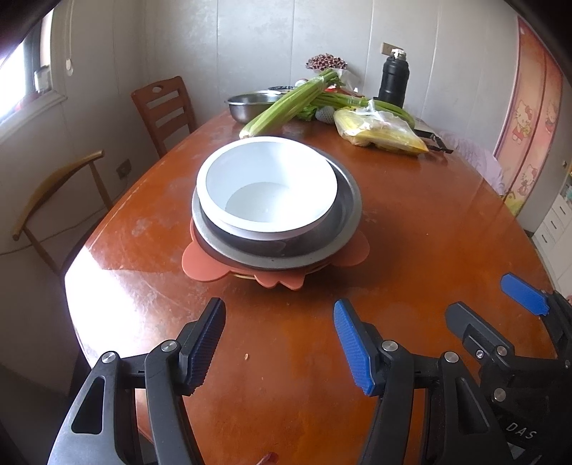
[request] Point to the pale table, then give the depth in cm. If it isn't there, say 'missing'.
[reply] missing
[request] Let me know whether the steel basin at (x=250, y=104) is farther from the camera than 70 centimetres. If it isn't there, say 'missing'.
[reply] no
[request] What distance is the wooden table at (x=429, y=250) from the camera at? Answer in a sentence. If it isn't there, say 'missing'.
[reply] The camera is separated from the wooden table at (x=429, y=250) by 22.8 centimetres.
[request] Where in the image can you see the orange flower-shaped plate? If it isn't there, say 'missing'.
[reply] (x=200, y=261)
[request] Find which of point (x=194, y=278) and the white bowl lies farther from the camera. Answer in a sentence. If it isn't there, say 'missing'.
[reply] When point (x=194, y=278) and the white bowl are compared by camera distance, the farther is the white bowl.
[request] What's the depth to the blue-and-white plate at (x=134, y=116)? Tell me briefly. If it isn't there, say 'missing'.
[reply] missing
